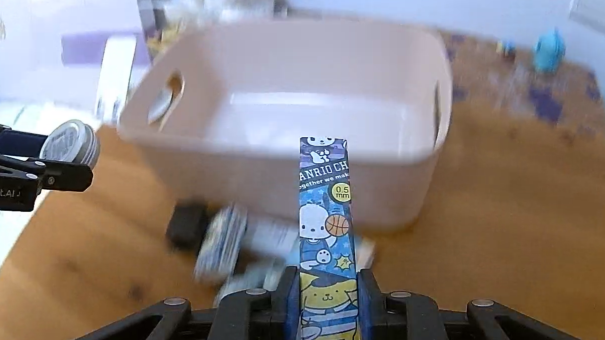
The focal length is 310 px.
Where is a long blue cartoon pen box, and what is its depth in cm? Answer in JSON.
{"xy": [326, 239], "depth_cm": 12.4}
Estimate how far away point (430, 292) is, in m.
0.240
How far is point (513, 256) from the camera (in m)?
0.240
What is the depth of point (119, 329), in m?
0.064
